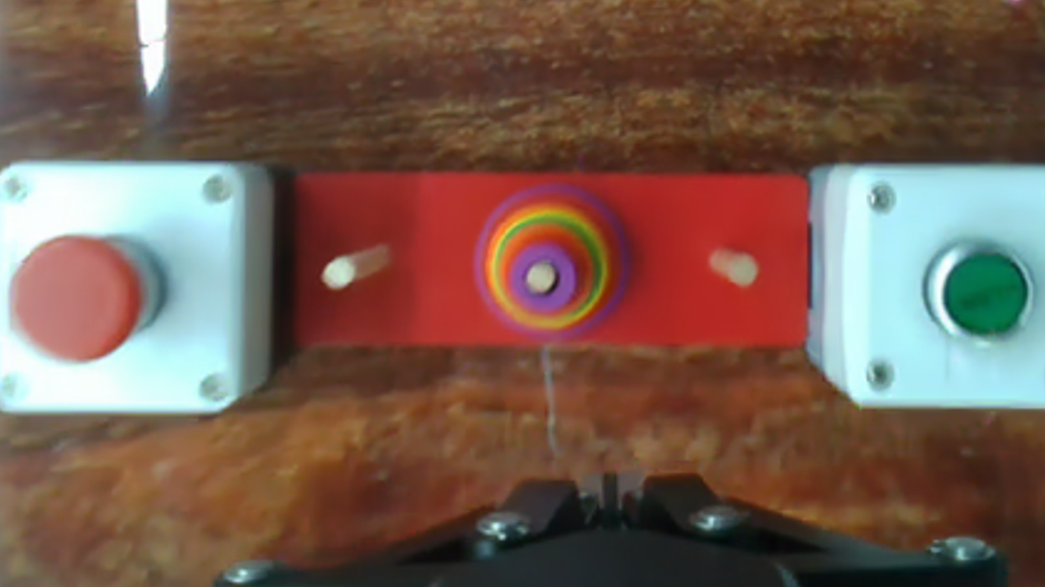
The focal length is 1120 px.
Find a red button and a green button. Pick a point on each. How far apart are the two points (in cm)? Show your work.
Red button: pixel (80, 295), depth ≈ 29.8 cm
Green button: pixel (984, 293), depth ≈ 31.7 cm
Gap in the image plane ≈ 24.6 cm
Depth gap = 31.7 − 29.8 = 1.9 cm
Total distance = √(gap in the image plane² + depth gap²) = √(24.6² + 1.9²) = 24.7 cm
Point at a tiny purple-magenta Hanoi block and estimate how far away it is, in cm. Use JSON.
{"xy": [543, 251], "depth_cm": 33.1}
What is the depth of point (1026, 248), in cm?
32.9
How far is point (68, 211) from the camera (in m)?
0.326
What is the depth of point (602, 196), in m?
0.388
